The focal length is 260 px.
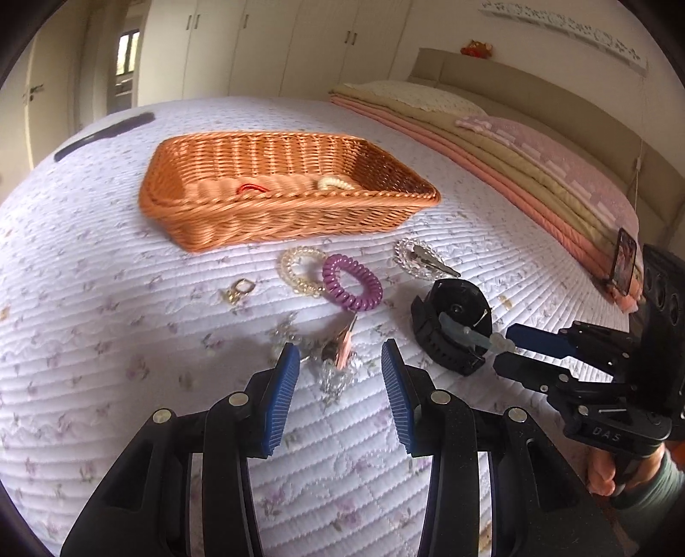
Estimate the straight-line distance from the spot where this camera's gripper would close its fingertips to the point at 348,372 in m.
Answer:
0.034

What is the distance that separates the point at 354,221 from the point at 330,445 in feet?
0.642

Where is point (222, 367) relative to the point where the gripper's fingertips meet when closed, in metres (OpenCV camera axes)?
(-0.070, 0.015, 0.007)

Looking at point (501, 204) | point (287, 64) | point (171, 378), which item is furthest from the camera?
point (287, 64)

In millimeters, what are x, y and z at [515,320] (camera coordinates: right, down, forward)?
(187, 40, 238)

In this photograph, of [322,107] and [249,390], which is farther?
[322,107]

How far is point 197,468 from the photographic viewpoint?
9.2 centimetres

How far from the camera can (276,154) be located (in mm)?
308

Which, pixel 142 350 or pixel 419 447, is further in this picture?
pixel 142 350

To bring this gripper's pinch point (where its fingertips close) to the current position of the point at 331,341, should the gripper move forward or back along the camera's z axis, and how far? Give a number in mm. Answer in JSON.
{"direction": "forward", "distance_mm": 41}

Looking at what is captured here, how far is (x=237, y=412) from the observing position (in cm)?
7.1

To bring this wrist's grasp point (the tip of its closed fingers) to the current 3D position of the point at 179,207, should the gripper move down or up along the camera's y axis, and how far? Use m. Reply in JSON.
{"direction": "up", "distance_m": 0.082}

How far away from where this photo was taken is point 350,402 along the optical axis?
143 millimetres

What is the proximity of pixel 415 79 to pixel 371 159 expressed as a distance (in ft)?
5.589

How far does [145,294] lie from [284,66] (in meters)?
2.134

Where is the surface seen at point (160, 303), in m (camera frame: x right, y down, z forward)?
(-0.129, 0.014, 0.154)

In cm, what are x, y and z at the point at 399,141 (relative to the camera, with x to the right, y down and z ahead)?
(19.1, -47.1, 76.8)

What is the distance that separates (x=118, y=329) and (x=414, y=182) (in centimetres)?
32.0

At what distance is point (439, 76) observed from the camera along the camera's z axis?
1236 millimetres

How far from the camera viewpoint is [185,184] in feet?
0.834

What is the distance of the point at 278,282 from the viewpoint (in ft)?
0.652

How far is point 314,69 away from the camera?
157.7cm

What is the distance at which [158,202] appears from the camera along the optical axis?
138 millimetres

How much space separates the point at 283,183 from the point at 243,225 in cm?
13.3

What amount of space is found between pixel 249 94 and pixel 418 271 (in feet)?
6.751

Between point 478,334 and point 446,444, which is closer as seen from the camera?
point 446,444

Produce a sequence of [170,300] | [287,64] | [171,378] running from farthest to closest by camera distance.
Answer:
[287,64], [170,300], [171,378]
